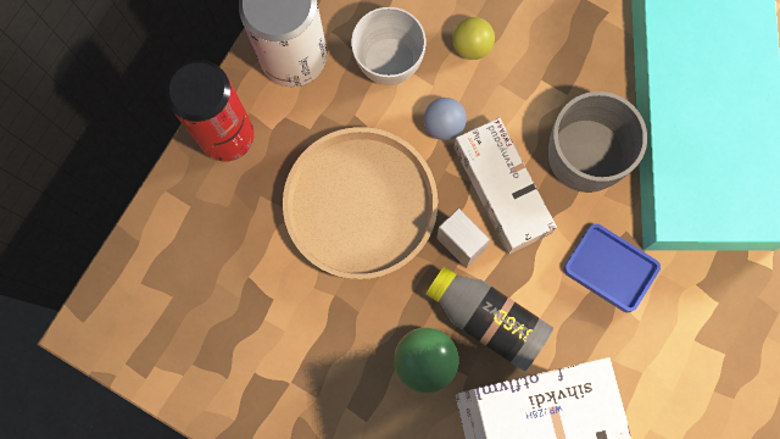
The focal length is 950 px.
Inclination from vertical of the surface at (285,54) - 0 degrees
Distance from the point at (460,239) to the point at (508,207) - 6 centimetres
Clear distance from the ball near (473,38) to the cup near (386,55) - 3 centimetres
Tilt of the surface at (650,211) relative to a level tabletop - 89 degrees
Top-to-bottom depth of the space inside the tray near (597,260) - 1 centimetre
